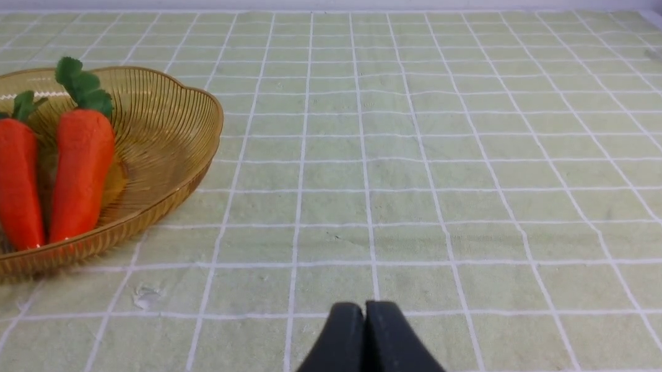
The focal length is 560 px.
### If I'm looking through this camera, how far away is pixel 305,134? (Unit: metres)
Maybe 0.480 m.

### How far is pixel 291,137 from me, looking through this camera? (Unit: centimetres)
The depth is 47.6 cm.

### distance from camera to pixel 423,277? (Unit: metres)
0.332 m, roughly.

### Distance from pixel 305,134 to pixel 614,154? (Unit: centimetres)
It comes to 25.3 cm.

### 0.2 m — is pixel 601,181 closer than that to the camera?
No

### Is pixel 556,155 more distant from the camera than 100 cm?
No

